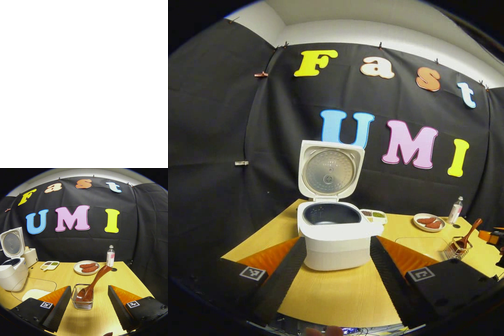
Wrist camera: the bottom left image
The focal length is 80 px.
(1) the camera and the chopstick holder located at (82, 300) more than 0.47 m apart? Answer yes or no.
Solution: no
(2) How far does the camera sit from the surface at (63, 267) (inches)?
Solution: roughly 23.2 in
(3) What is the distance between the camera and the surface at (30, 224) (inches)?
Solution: roughly 25.6 in
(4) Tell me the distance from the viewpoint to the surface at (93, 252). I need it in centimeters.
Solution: roughly 76.1 cm
